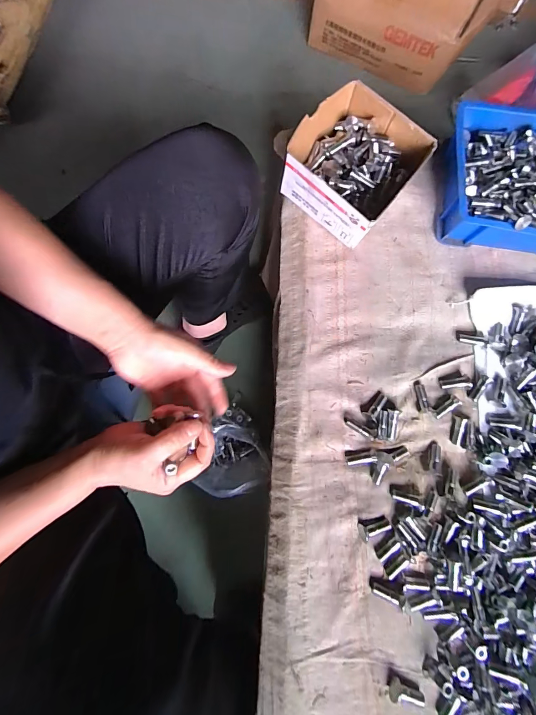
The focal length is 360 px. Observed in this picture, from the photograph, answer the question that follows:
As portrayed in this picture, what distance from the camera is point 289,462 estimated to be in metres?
0.436

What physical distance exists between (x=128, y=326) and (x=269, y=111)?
0.785 metres

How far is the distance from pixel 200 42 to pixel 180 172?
87.9 centimetres

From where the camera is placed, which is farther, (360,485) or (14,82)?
(14,82)

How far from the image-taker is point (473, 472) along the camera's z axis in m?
0.445

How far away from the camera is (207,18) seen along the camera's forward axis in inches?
35.49

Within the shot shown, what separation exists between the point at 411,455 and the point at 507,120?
454 mm

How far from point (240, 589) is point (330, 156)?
754mm

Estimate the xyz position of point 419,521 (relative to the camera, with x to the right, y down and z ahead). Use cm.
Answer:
(17.6, 18.2, 42.3)

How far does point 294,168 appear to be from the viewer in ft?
1.275

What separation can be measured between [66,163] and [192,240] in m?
0.634

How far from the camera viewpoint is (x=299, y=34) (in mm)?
859

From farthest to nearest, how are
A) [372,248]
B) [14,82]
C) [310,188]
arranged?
[14,82], [372,248], [310,188]

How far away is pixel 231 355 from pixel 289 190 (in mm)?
388

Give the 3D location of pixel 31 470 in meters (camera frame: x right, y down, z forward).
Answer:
(-0.215, 0.098, 0.360)

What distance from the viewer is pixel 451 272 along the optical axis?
0.461 metres

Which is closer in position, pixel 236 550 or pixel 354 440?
pixel 354 440

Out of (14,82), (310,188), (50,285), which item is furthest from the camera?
(14,82)

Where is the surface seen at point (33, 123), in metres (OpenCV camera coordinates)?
(-0.529, -0.539, 0.783)

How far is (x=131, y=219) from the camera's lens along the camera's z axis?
0.369 m

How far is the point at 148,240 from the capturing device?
0.385m

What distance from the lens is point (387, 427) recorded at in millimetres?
429

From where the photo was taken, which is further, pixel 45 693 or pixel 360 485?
pixel 360 485
